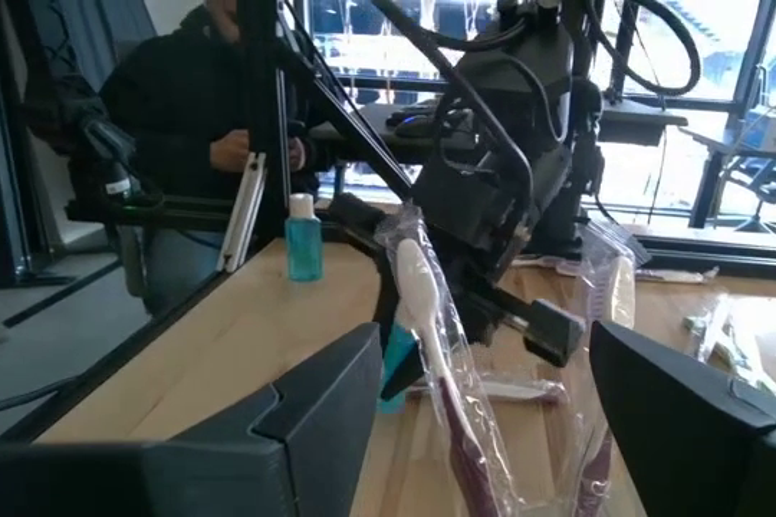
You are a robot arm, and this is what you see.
How much do the fingers need to go left or right to get in line with the wrapped brush located at (427, 331) (m)? left by 0.019m
